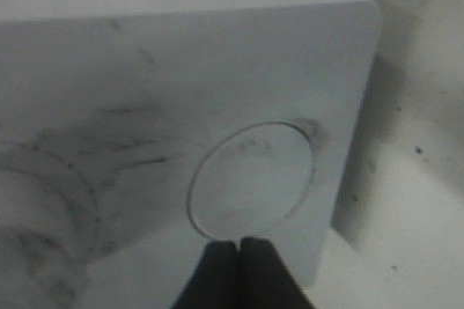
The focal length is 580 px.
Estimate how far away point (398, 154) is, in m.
0.164
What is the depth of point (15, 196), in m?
0.104
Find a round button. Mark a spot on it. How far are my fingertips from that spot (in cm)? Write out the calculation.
Where the fingertips would meet: pixel (235, 283), depth ≈ 12.0 cm
Round button: pixel (251, 181), depth ≈ 14.2 cm
Ahead = object depth − fingertip depth = 14.2 − 12.0 = 2.2 cm
Right of the fingertips ≈ 0.4 cm
Down from the fingertips ≈ -2.0 cm
Straight-line distance = √(ahead² + right² + down²) = √(2.2² + 0.4² + (-2.0)²) = 3.0 cm
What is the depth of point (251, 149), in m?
0.137
